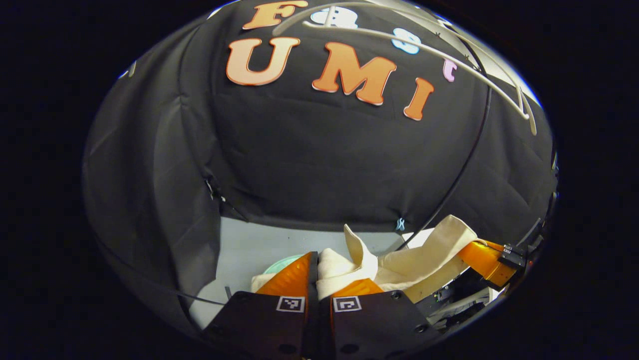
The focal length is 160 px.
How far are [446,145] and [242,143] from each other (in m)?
1.39

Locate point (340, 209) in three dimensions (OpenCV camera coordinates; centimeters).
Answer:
(16.3, 24.1, 120.1)

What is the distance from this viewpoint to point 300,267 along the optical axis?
0.319 ft

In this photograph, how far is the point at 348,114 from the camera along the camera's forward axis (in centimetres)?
72.1

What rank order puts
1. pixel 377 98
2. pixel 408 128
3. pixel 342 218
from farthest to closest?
pixel 342 218, pixel 408 128, pixel 377 98

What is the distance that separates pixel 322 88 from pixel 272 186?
2.314 ft

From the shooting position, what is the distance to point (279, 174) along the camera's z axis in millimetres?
925

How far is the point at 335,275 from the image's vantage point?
8.6 centimetres

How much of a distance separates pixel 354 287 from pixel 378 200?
1213 millimetres

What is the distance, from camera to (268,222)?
3.991ft

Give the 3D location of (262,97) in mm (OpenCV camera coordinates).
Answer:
(-261, -443, 609)

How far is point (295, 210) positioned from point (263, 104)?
0.84 metres

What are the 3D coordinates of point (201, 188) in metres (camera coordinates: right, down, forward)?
(-0.744, 0.049, 0.819)

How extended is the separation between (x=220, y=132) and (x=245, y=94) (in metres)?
0.28

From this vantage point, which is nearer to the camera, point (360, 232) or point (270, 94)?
point (270, 94)

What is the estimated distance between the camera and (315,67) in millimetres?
538

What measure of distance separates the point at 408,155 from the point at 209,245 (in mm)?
1541

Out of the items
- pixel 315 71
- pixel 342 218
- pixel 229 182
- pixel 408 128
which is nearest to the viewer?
pixel 315 71

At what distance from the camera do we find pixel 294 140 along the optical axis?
2.587 ft

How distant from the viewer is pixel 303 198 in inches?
42.54

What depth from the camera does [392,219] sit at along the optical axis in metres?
1.45

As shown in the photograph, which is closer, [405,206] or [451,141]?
[451,141]

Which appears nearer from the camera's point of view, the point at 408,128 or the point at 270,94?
the point at 270,94
